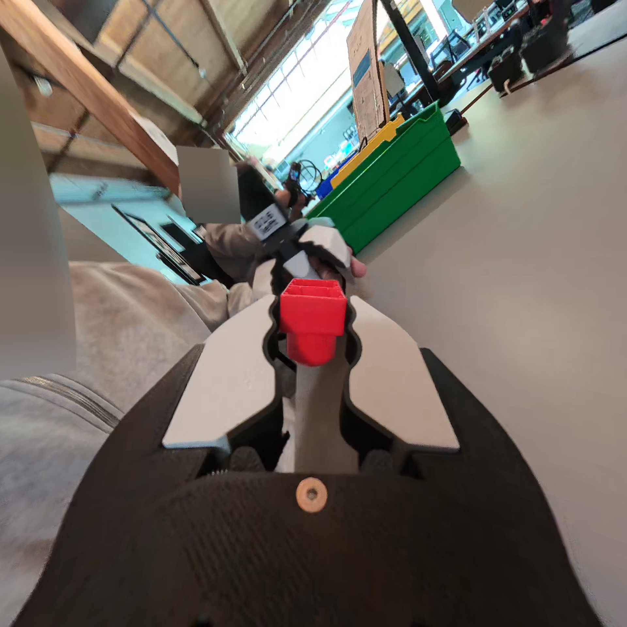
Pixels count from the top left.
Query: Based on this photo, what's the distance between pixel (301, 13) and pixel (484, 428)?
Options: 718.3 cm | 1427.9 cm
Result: 718.3 cm
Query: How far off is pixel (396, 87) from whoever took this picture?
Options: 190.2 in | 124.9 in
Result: 124.9 in
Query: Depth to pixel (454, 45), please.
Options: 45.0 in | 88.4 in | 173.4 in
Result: 173.4 in
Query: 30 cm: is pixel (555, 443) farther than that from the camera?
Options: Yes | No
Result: No
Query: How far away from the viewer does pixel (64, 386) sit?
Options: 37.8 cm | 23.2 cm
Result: 23.2 cm
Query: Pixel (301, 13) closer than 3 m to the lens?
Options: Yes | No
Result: No
